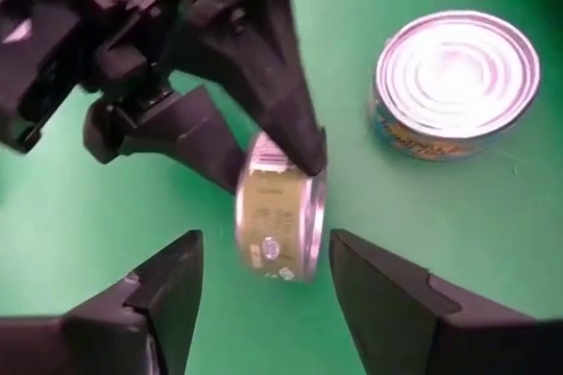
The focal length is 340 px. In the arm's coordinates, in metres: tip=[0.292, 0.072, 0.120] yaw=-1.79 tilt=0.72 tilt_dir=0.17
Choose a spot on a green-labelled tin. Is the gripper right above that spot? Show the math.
Green-labelled tin: pixel (280, 214)
Spot straight below the gripper: (289, 257)
Gap right in the picture ≈ -0.001 m
Gap up in the picture ≈ 0.018 m
Picture right, in the arm's axes = (cos(yaw), sin(yaw)) = (cos(-1.79), sin(-1.79)) = (-0.217, -0.976)
Picture up, in the arm's axes = (-sin(yaw), cos(yaw)) = (0.976, -0.217)
Move = gap right · picture right + gap up · picture up = -0.001 · (-0.217, -0.976) + 0.018 · (0.976, -0.217) = (0.018, -0.003) m
Target = tip + move = (0.292, 0.072) + (0.018, -0.003) = (0.310, 0.069) m
Length of the move = √(0.018² + (-0.003)²) = 0.018 m
Lined up (within 0.02 m)? 0.018 < 0.02, so yes
